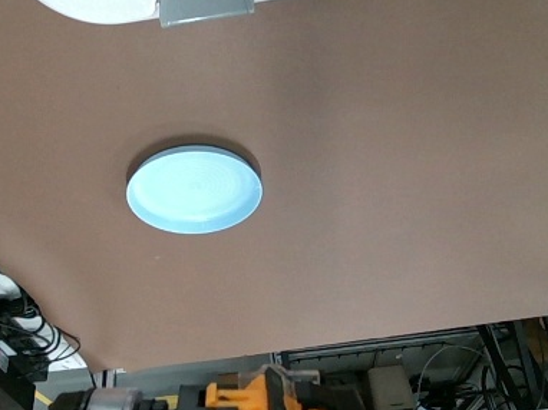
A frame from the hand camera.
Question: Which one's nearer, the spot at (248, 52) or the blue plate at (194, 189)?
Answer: spot at (248, 52)

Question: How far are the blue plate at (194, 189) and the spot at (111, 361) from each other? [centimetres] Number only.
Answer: 70.1

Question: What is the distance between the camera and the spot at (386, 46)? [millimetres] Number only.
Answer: 620

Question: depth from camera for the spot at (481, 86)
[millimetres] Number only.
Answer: 688

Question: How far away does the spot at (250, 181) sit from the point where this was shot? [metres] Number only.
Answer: 0.771

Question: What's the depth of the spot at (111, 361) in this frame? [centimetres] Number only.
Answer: 129.5

